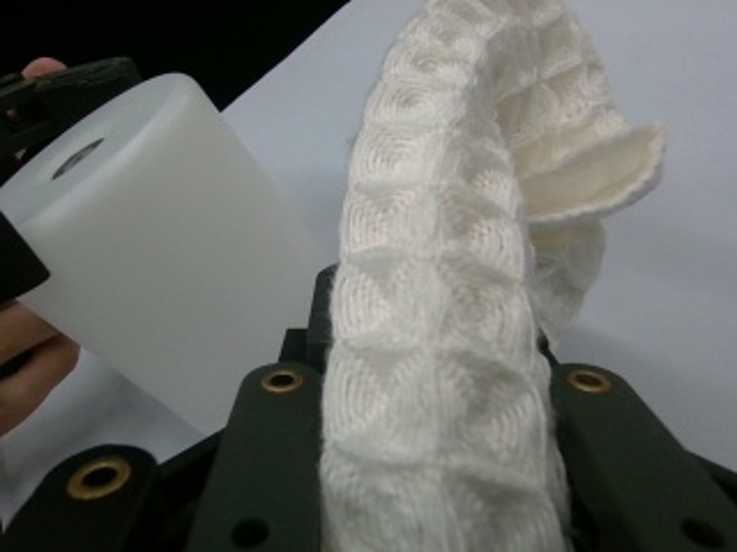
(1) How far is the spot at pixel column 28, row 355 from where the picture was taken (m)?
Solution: The spot at pixel column 28, row 355 sits about 0.193 meters away.
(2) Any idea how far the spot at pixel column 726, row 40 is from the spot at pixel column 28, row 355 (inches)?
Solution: I get 13.2 inches.
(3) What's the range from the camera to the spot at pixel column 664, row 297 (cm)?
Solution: The depth is 16.8 centimeters.
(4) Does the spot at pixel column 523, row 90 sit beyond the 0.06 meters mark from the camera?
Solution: yes
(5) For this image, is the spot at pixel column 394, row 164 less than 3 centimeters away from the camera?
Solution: no
